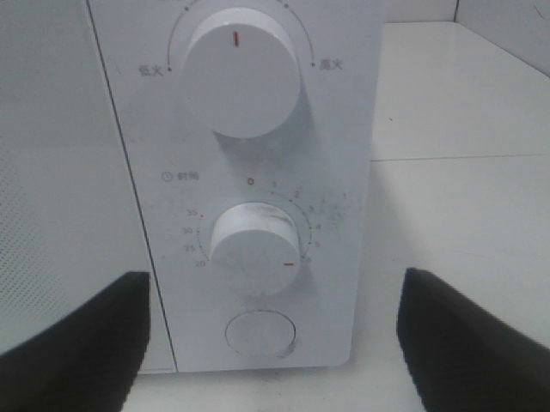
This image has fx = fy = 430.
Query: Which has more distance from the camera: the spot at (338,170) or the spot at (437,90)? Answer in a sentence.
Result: Checking the spot at (437,90) against the spot at (338,170), the farther from the camera turns out to be the spot at (437,90).
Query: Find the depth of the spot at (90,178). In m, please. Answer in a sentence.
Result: The estimated depth of the spot at (90,178) from the camera is 0.170 meters.
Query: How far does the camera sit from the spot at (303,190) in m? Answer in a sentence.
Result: From the lens, the spot at (303,190) is about 0.173 meters away.
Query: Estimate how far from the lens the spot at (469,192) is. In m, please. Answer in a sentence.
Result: The distance between the lens and the spot at (469,192) is 0.408 meters.
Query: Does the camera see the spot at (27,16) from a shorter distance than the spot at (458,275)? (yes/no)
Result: Yes
